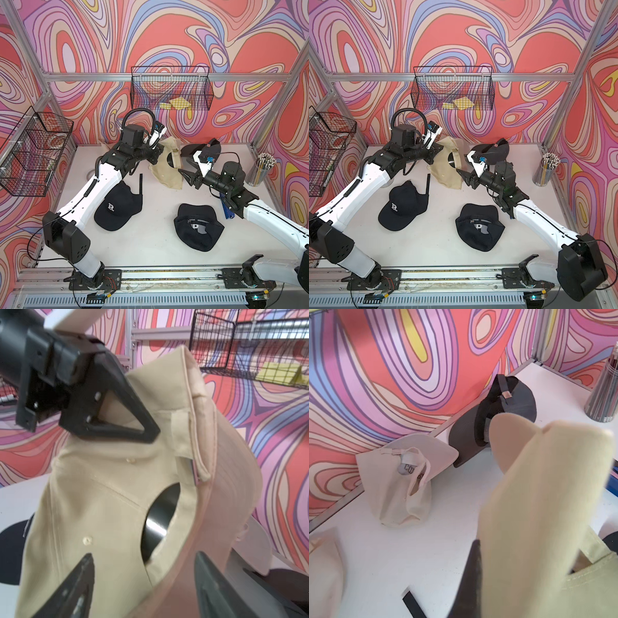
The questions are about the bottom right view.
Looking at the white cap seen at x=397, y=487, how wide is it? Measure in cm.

about 18.7 centimeters

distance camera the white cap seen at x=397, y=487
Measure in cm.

about 45.4 centimeters

